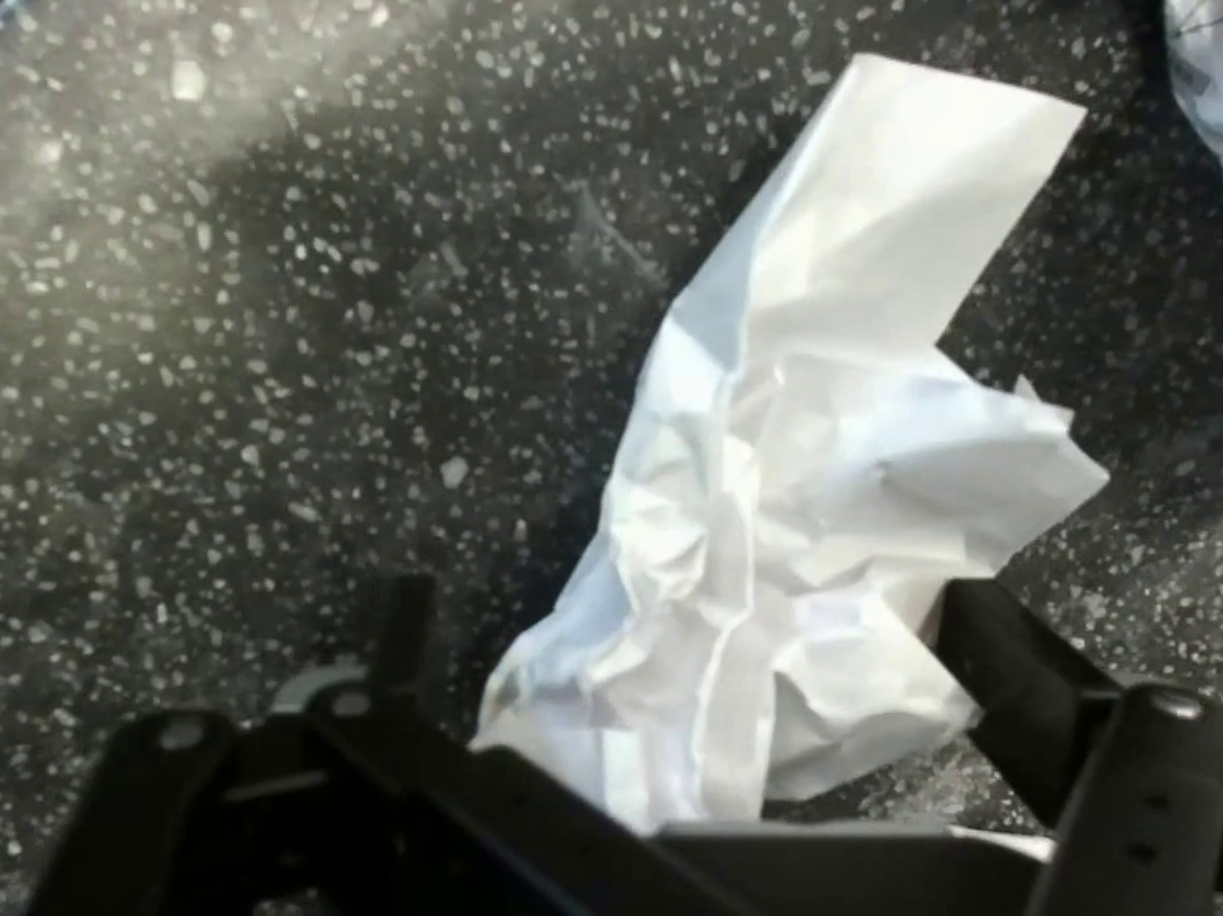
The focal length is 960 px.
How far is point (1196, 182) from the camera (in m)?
0.17
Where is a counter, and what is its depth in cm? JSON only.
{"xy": [258, 393], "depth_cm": 15.7}
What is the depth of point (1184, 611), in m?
0.19
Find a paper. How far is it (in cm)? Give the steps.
Pixel: (757, 537)
Endpoints: (648, 356), (1013, 553)
Size in pixels = √((1013 − 648)² + (553 − 356)²) = 415 px
Actual size ≈ 6.6 cm
Depth = focal length × actual size / size in pixels = 960 × 6.6 / 415 = 15.3 cm
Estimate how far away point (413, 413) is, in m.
0.16
